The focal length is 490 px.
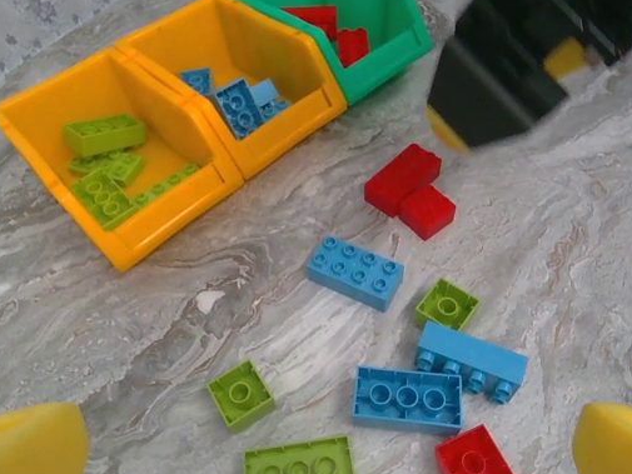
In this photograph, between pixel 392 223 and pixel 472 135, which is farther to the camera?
pixel 392 223

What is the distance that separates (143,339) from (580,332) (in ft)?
1.00

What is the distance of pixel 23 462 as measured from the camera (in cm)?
7.6

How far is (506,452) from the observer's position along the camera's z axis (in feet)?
0.94

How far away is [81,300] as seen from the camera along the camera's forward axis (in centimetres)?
37.8

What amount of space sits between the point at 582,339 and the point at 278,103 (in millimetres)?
319

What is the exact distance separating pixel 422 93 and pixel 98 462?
1.371ft

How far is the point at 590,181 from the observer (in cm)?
40.4

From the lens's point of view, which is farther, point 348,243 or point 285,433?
point 348,243

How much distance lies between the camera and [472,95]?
234 millimetres

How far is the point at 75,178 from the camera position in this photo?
452 millimetres

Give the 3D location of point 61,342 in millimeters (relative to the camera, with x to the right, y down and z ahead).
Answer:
(-186, 77, 357)

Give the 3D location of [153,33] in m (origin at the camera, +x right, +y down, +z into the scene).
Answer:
(-0.151, -0.189, 0.457)

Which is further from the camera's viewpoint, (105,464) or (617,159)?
(617,159)

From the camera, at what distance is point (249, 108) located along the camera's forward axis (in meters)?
0.44

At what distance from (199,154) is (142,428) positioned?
21.7 cm

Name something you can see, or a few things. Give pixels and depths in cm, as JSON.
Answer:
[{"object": "flat green brick", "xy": [299, 469], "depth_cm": 28.7}]

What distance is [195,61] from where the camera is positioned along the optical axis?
50.7 centimetres
